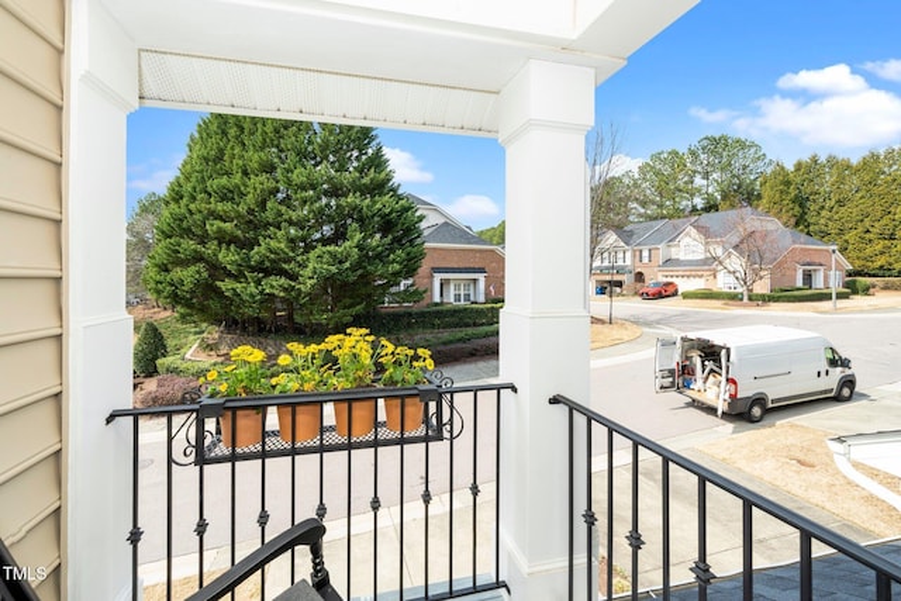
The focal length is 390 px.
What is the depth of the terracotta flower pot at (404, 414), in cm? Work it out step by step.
Edge pixels: (385, 414), (423, 414)
Actual size ≈ 14.0 cm
Size in the image = 423 - 385 = 38 px
Depth = focal length · actual size / size in the image = 390 · 14.0 / 38 = 143.7 cm
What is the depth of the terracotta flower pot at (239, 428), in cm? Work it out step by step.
Edge pixels: (220, 427), (263, 427)
Actual size ≈ 13.8 cm
Size in the image = 263 - 220 = 43 px
Depth = focal length · actual size / size in the image = 390 · 13.8 / 43 = 125.2 cm
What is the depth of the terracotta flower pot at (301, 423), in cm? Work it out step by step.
Edge pixels: (278, 423), (320, 423)
Actual size ≈ 14.2 cm
Size in the image = 320 - 278 = 42 px
Depth = focal length · actual size / size in the image = 390 · 14.2 / 42 = 131.9 cm
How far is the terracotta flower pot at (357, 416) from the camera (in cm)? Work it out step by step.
Edge pixels: (334, 416), (376, 416)
Actual size ≈ 14.7 cm
Size in the image = 376 - 334 = 42 px
Depth = focal length · actual size / size in the image = 390 · 14.7 / 42 = 136.5 cm
